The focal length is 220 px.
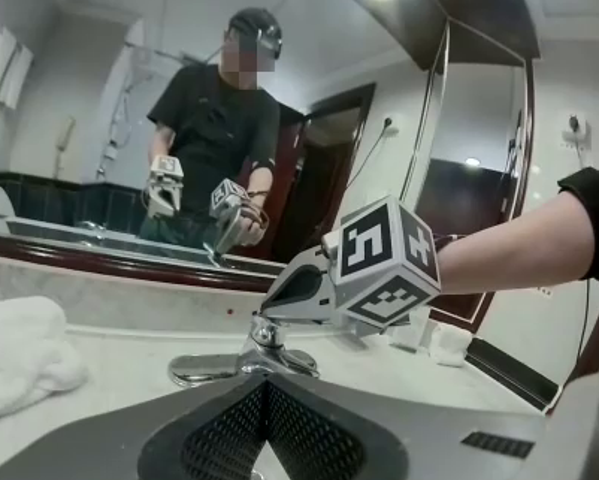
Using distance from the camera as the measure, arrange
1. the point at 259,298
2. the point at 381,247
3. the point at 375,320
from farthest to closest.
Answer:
the point at 259,298, the point at 375,320, the point at 381,247

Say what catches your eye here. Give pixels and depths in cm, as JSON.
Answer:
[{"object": "faucet", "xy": [236, 365], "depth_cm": 30.7}]

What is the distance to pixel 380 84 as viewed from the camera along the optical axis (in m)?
1.212

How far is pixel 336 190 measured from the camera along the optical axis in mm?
1362

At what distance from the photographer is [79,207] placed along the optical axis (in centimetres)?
117.9

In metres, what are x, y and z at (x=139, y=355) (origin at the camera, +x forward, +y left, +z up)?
(0.256, 0.235, -0.171)

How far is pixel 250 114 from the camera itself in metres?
0.899

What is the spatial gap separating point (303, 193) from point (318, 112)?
26.17 inches

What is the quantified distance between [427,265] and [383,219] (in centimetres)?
5.1

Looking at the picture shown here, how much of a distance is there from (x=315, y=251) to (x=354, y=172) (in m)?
1.111

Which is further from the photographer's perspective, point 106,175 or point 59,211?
point 106,175

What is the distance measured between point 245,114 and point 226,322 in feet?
2.845

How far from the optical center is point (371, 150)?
3.895 feet

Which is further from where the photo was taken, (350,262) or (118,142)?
(118,142)

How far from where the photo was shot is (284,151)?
1.825 metres

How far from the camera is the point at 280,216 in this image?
78.80 inches

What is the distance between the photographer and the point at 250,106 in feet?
2.912

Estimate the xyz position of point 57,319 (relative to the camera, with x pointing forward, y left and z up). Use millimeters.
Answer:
(185, 320, -101)
